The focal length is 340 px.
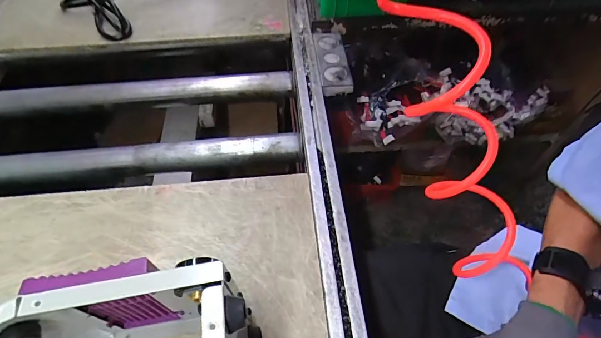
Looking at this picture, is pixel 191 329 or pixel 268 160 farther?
pixel 268 160

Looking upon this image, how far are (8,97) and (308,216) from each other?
56.4cm

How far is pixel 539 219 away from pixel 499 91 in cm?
74.0

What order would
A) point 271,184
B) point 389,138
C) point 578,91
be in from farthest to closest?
point 578,91, point 389,138, point 271,184

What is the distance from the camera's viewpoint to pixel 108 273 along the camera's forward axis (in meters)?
0.251

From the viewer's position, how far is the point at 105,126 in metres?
0.996

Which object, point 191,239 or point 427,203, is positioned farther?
point 427,203

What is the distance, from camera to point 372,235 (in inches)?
48.58

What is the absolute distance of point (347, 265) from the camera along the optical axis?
1.326 ft

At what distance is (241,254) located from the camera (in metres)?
0.413

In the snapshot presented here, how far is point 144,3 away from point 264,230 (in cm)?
59.4

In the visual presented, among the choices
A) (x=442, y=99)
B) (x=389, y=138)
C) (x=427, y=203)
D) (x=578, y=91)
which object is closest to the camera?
(x=442, y=99)

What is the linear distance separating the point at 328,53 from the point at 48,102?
505 mm

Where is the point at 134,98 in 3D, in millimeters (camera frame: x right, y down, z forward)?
(-297, -126, 611)

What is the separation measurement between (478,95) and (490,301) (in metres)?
0.567

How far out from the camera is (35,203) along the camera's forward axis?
45.5cm

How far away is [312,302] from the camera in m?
0.382

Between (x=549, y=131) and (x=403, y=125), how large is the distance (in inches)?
20.79

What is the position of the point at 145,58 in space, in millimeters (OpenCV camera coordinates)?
(-333, -239, 734)

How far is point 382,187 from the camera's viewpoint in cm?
124.3

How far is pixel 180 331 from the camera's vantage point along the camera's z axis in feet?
1.186

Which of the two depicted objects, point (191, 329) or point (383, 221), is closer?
point (191, 329)

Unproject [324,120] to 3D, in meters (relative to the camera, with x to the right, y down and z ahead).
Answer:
(0.038, -0.075, 0.531)
